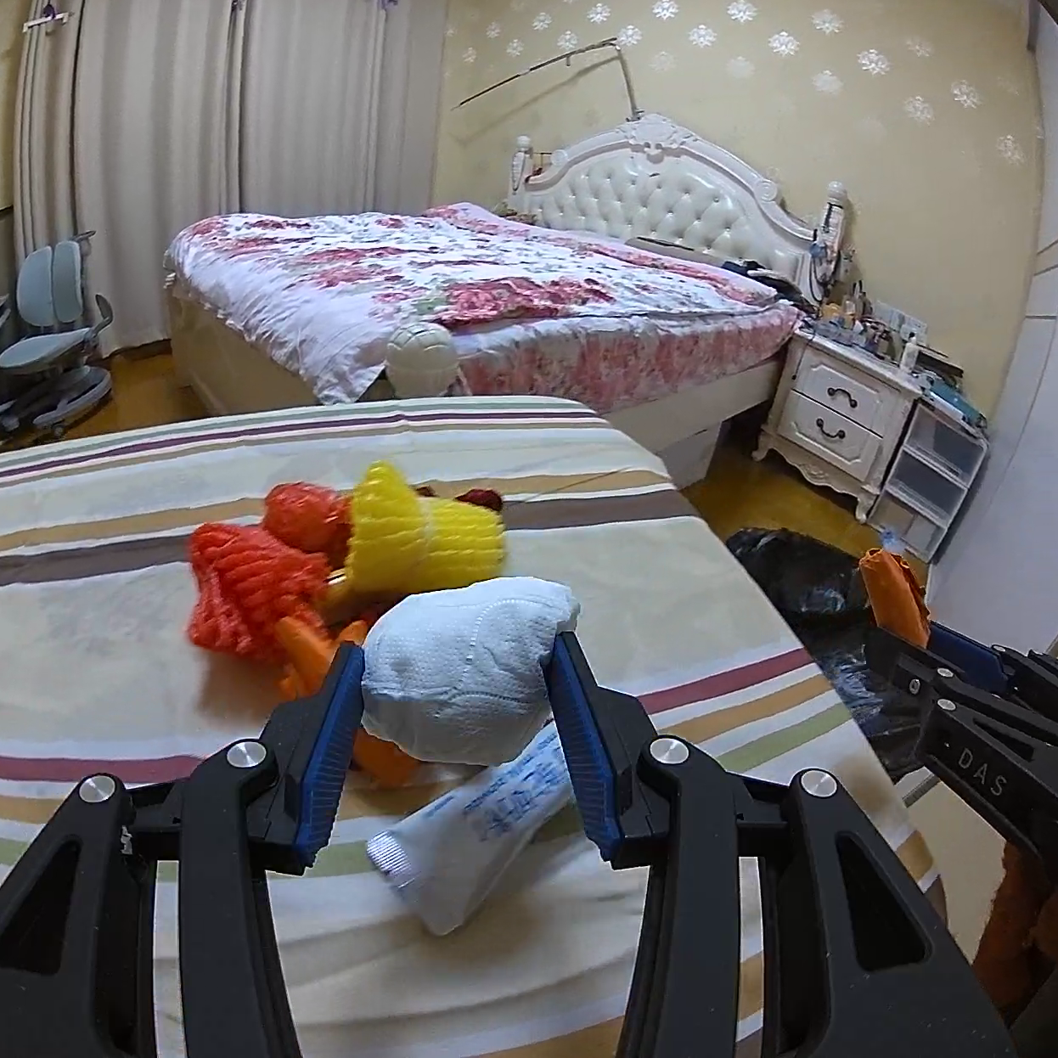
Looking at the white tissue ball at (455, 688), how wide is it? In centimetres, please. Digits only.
3.9
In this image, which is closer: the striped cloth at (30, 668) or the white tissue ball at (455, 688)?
white tissue ball
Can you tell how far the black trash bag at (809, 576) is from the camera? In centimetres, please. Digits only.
43.3
